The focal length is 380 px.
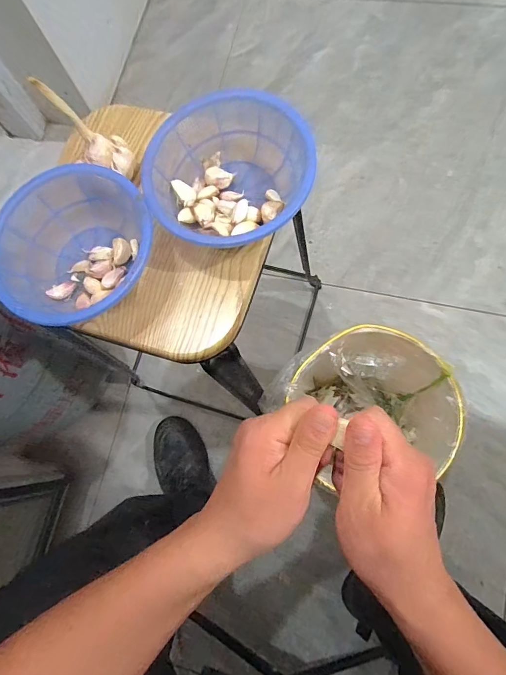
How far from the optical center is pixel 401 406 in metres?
0.691

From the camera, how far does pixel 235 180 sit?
0.419 metres

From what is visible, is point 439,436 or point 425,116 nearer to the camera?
point 439,436

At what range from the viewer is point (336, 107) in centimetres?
100.4

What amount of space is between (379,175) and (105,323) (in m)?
0.769

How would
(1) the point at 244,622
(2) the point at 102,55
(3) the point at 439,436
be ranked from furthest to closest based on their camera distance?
(2) the point at 102,55
(1) the point at 244,622
(3) the point at 439,436

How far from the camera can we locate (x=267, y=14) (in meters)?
1.120

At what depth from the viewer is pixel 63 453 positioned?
0.820m

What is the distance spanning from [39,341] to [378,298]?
25.79 inches

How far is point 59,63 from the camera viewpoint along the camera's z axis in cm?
89.6

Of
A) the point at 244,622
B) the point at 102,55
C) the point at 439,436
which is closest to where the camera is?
the point at 439,436

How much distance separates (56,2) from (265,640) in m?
1.366

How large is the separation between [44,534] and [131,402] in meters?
0.289

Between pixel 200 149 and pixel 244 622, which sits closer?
pixel 200 149

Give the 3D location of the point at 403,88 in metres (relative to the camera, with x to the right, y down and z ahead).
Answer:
(0.380, -0.625, 1.003)

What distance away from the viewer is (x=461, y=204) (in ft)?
2.888

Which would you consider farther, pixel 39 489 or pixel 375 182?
pixel 375 182

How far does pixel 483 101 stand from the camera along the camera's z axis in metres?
0.958

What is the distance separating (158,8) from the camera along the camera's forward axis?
44.59 inches

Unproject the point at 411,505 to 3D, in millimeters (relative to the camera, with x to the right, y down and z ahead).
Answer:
(93, 100, 223)

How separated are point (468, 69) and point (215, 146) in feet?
3.088

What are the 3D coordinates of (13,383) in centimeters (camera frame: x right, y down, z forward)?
(-33.1, 6.5, 52.5)

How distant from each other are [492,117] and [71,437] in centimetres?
122.3
